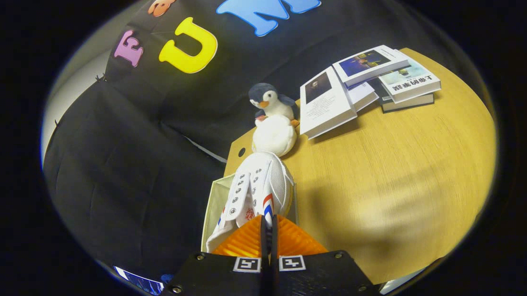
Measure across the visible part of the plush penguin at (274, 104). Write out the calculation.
Physical size ≈ 15.0 cm
Edge pixels: (252, 104), (295, 104)
Apparent size = 295 - 252 = 43 px
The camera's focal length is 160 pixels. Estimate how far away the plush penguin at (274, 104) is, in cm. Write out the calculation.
Depth = focal length * physical size / apparent size = 160 * 15.0 / 43 = 55.8 cm
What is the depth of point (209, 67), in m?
0.608
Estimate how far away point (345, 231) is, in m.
0.275
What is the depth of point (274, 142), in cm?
47.9
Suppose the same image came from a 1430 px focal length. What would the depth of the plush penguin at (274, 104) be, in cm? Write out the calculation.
Depth = focal length * physical size / apparent size = 1430 * 15.0 / 43 = 498.8 cm
